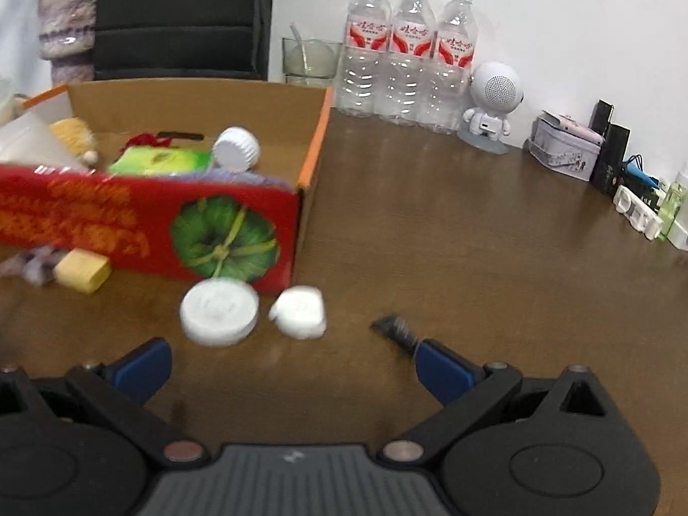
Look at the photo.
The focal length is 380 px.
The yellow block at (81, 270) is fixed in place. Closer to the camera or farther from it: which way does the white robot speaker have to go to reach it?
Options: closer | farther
closer
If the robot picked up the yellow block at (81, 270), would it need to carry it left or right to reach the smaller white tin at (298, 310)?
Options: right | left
right
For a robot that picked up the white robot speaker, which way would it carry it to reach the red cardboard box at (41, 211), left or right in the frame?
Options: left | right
left
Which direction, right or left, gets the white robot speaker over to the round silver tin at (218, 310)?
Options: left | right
left
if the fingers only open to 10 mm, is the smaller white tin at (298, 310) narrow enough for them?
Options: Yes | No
No
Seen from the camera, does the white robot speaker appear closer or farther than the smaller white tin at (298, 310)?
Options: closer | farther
farther
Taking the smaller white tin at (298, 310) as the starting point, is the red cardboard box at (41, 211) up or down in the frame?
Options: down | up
up
